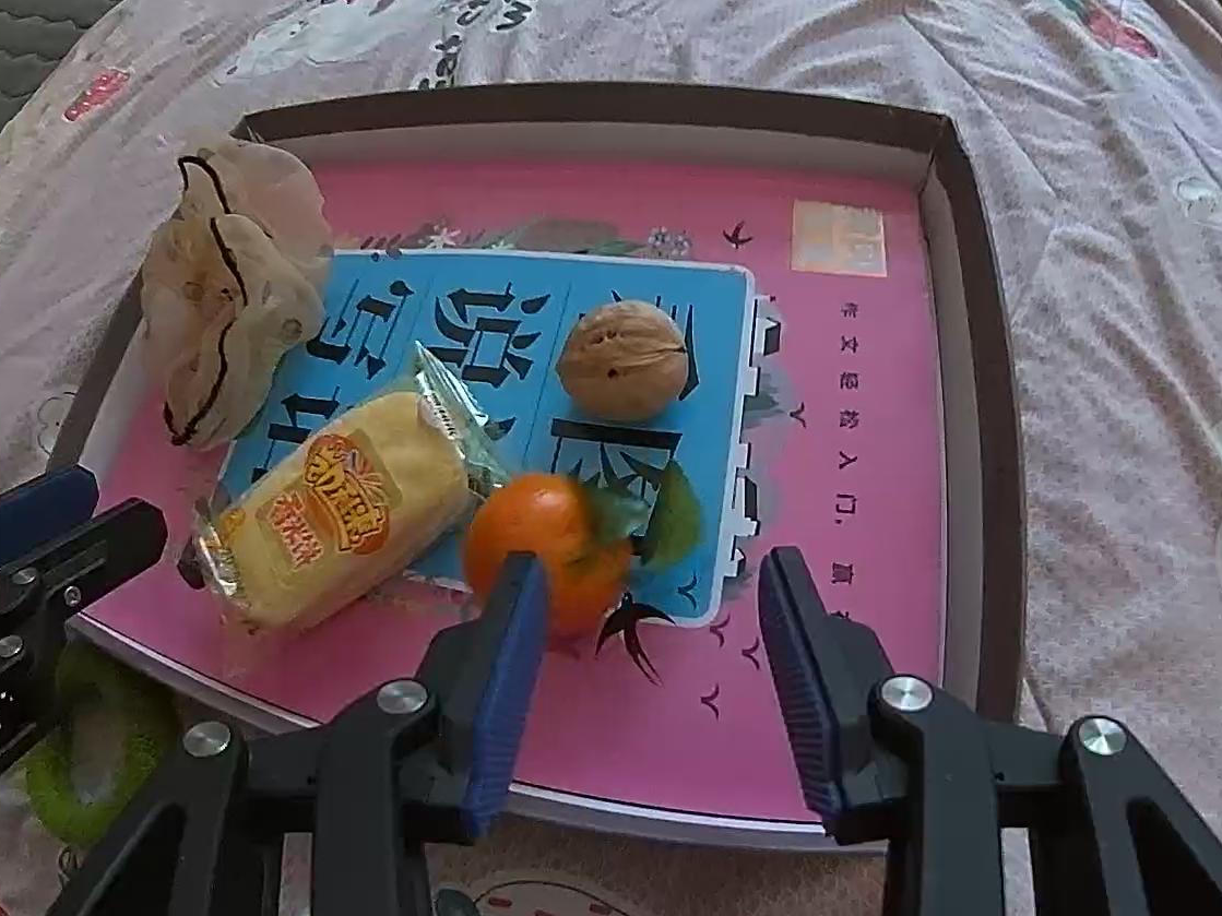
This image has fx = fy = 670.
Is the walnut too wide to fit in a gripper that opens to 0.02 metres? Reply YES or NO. YES
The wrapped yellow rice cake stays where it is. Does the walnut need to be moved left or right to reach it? left
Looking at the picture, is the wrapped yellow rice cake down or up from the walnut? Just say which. down
